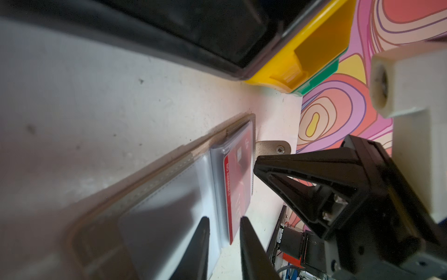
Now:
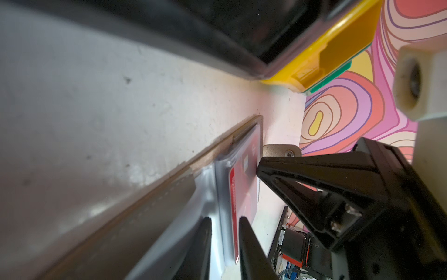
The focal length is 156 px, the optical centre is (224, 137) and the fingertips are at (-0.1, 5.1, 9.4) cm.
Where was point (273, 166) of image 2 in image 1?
[269, 163]
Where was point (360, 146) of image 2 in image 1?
[347, 143]
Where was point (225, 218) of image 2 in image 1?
[220, 200]
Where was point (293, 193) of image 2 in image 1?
[288, 188]
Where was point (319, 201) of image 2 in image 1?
[311, 195]
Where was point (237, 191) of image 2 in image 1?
[231, 177]
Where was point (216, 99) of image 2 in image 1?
[209, 97]
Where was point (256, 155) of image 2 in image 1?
[249, 149]
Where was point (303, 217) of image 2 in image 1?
[297, 209]
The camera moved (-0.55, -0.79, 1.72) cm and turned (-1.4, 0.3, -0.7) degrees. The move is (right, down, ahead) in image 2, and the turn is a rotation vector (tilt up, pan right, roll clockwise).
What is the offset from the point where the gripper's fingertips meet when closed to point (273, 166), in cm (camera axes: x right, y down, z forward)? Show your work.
Match in image 1: (269, 163)
Lens distortion: small
Without the rotation = (269, 163) rotated by (1.4, -0.3, 0.7) degrees = (268, 160)
Parallax in y = 160 - 166 = -6 px, too small to triangulate
Depth by eye ≈ 13.0 cm
Right of the camera ≈ 4.1 cm
Down from the camera ≈ 2.2 cm
From the fingertips = (right, down, depth) - fingertips = (4.1, 2.2, 13.0) - (-0.1, 5.1, 9.4) = (4.2, -2.9, 3.6) cm
If I closed now, would that point be between the fingertips? no
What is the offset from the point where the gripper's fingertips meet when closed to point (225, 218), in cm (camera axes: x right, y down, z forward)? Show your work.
Match in image 1: (220, 200)
Lens distortion: small
Without the rotation = (220, 200) rotated by (1.4, -0.3, 0.7) degrees = (218, 196)
Parallax in y = 196 - 218 = -22 px
Pixels from centre = 196 - 137 = 59 px
Depth = (focal length * move down - pixels from centre * move ahead) / parallax = (156 * (-0.79) - 59 * 1.72) / (-22) = (-123.24 - 101.48) / (-22) = -224.72 / (-22) = 10.2 cm
Right of the camera ≈ 0.0 cm
Down from the camera ≈ 4.9 cm
From the fingertips = (right, down, depth) - fingertips = (0.0, 4.9, 10.2) - (-0.1, 5.1, 9.4) = (0.1, -0.2, 0.8) cm
If I closed now, would that point be between the fingertips? maybe
